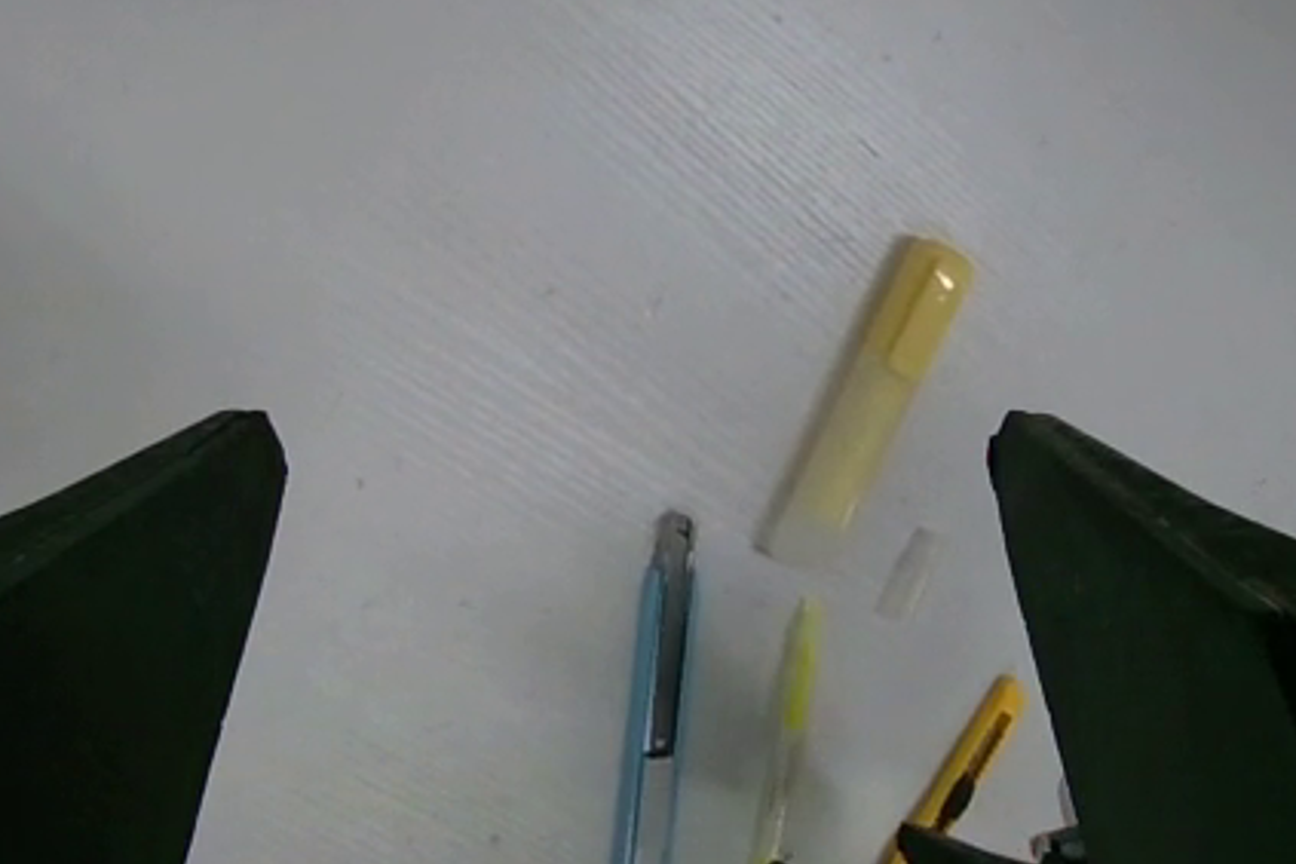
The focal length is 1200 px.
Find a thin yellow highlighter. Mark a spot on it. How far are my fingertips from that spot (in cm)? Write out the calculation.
Where the fingertips would meet: at (635, 436), depth ≈ 14.9 cm
Thin yellow highlighter: at (908, 326), depth ≈ 39.3 cm
Forward = object depth - fingertip depth = 39.3 - 14.9 = 24.4 cm
Right of the fingertips ≈ 8.0 cm
Down from the fingertips ≈ -0.9 cm
Distance = √(forward² + right² + down²) = √(24.4² + 8.0² + (-0.9)²) = 25.7 cm
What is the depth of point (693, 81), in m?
0.37
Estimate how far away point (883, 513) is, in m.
0.42
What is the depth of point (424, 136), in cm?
35.0
